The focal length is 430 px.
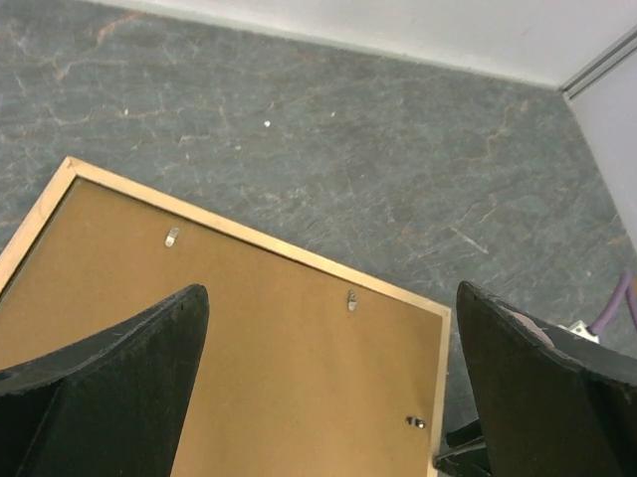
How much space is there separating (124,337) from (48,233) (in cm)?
35.0

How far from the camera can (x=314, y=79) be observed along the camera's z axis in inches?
23.28

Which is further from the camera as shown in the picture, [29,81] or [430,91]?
[430,91]

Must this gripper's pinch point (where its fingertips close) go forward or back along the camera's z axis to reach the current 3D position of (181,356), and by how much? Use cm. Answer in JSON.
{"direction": "back", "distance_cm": 2.6}

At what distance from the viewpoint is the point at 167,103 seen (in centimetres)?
49.3

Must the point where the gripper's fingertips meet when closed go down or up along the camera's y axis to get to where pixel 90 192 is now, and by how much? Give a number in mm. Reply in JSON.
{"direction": "up", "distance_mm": 63}

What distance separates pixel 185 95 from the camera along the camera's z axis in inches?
19.90

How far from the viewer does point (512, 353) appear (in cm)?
10.1

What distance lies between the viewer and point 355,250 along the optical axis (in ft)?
1.670

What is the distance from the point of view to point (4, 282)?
360mm

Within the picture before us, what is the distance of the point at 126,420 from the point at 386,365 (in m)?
0.380

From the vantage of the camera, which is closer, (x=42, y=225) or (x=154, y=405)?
(x=154, y=405)

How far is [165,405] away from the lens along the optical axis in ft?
0.366

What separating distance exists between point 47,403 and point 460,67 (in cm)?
79.3

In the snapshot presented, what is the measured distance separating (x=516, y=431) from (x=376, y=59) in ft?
2.125

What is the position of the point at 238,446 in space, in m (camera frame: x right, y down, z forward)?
(-0.069, 0.179, 0.370)

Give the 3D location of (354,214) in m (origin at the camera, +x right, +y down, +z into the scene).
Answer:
(0.045, -0.030, 0.528)

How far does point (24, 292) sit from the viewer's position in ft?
1.196

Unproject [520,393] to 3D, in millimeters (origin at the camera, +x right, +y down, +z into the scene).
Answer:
(47, 36, 97)

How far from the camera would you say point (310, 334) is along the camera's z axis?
1.400 ft

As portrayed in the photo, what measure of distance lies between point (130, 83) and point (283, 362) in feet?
1.139

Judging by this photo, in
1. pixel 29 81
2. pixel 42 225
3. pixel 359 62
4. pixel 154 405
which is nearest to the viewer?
pixel 154 405

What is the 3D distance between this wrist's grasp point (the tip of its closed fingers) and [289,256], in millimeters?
308

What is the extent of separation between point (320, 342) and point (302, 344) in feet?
0.066

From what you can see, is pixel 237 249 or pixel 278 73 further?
pixel 278 73

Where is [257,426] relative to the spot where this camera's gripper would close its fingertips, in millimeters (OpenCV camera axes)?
(-58, 147, 231)

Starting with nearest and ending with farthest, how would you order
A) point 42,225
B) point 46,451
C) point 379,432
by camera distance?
point 46,451 → point 42,225 → point 379,432
